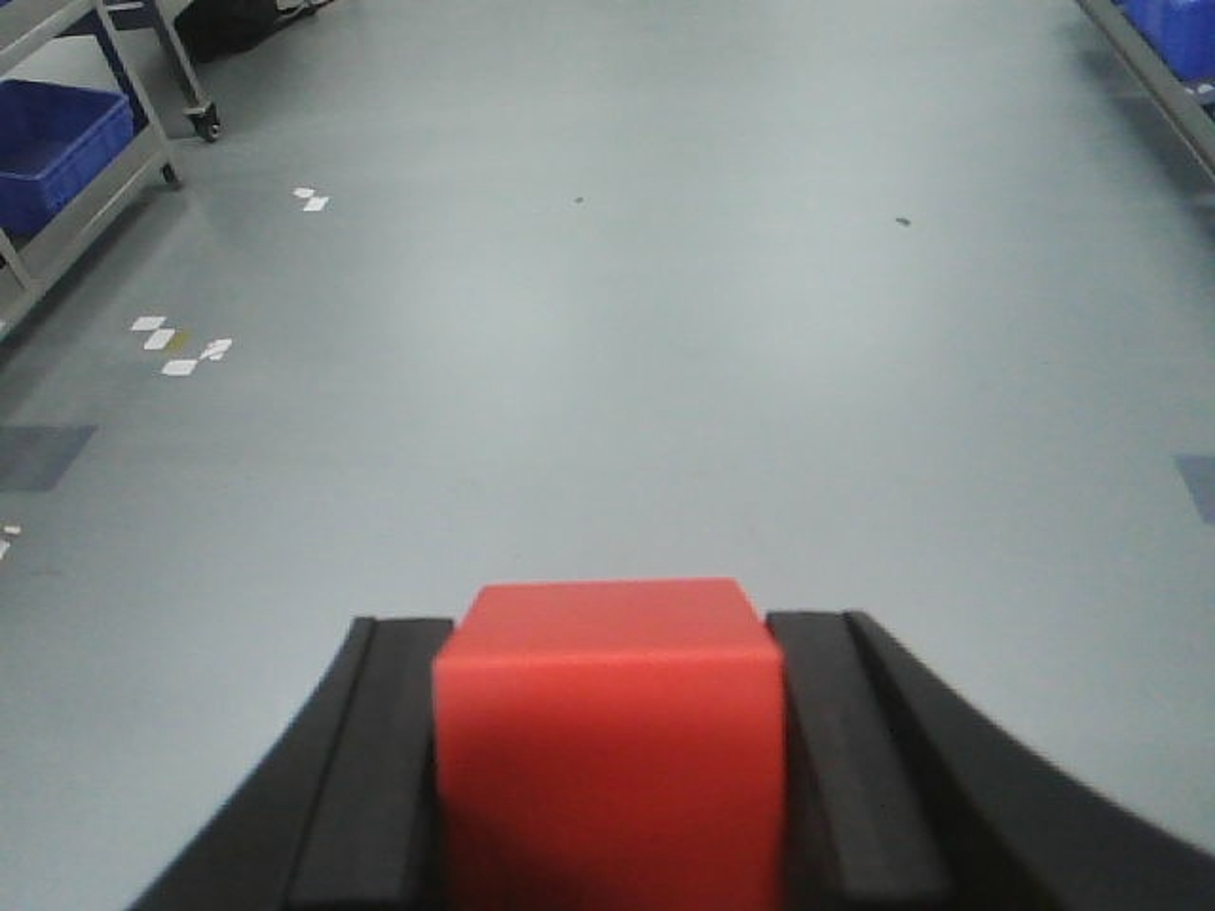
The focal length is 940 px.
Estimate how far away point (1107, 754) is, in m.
1.06
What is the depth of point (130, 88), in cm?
233.5
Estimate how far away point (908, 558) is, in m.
1.29
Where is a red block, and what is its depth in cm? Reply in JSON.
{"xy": [610, 712], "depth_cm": 9.3}
